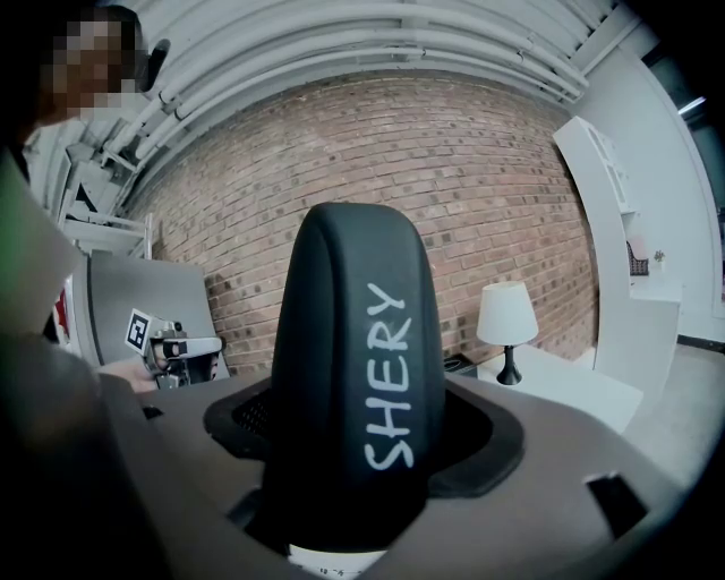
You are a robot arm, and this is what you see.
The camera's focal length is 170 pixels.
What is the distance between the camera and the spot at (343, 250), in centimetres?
~6.9 cm

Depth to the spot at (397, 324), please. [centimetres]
~6.1 cm

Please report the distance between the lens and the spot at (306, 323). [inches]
~2.5 in

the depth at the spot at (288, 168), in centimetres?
~67.1 cm

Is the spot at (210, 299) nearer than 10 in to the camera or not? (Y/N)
N

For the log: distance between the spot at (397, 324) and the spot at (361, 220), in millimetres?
~50 mm

